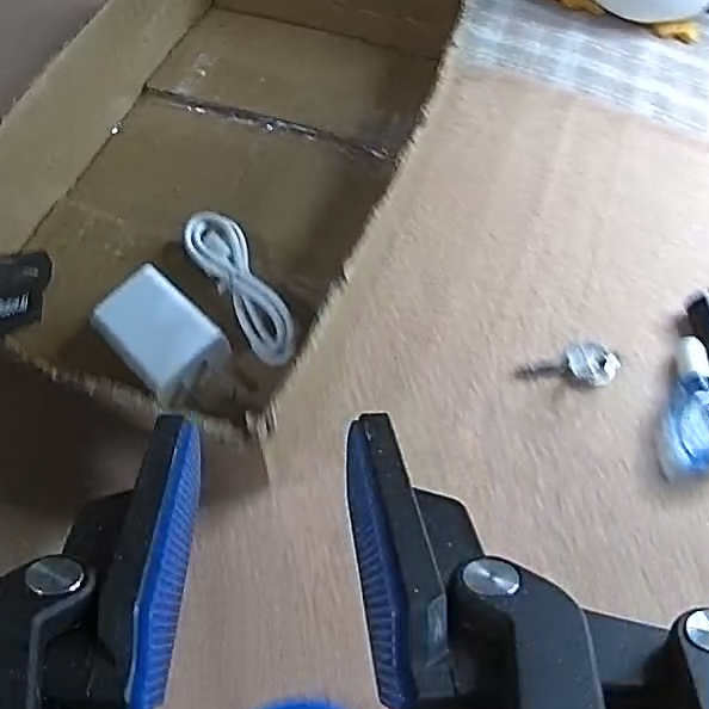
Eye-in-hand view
What's the length of the vector from the cardboard box seen at (257, 76) to the charger seen at (158, 331)?
(A) 11 centimeters (B) 17 centimeters
(B) 17 centimeters
More than 8 centimeters wide: is that true of the charger seen at (158, 331)?
(A) Yes (B) No
(B) No
Of the cardboard box and the charger seen at (158, 331), which lies nearer to the camera?
(A) the charger (B) the cardboard box
(A) the charger
